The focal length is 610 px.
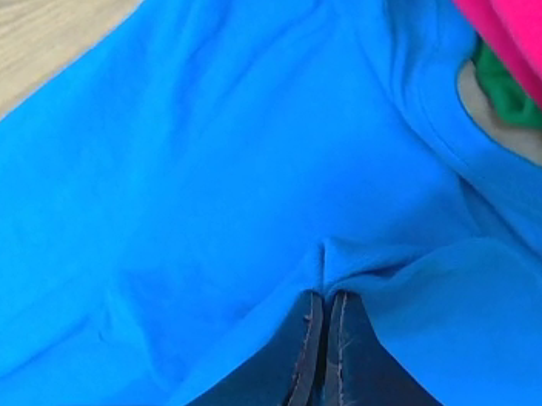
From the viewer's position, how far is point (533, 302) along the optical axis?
0.20m

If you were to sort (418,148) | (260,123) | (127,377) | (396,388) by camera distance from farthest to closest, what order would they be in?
(127,377)
(260,123)
(418,148)
(396,388)

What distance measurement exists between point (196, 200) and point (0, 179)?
0.334 ft

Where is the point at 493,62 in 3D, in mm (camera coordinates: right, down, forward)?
(83, -53, 221)

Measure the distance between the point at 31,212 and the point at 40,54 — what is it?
74mm

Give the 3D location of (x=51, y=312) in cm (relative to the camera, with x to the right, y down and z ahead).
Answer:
(-10.4, 5.3, 30.4)

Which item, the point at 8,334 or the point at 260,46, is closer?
the point at 260,46

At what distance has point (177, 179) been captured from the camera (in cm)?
27.7

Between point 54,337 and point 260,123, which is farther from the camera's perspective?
point 54,337

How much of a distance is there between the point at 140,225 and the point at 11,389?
113 mm

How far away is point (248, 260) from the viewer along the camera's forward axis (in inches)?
10.41

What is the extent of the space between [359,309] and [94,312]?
202 millimetres

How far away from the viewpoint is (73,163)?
0.29m

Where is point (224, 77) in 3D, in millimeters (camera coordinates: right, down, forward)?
(-19, -52, 259)

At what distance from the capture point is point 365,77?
0.785ft

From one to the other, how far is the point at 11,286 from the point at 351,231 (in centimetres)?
17.3

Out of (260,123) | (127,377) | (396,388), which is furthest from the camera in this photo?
(127,377)

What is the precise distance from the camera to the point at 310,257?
9.69 inches

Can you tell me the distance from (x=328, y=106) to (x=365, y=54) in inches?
1.00

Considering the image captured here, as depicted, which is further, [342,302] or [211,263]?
[211,263]

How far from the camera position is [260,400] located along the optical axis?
81 mm

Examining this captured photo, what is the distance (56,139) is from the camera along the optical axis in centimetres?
29.6

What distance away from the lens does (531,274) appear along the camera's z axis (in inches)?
8.29
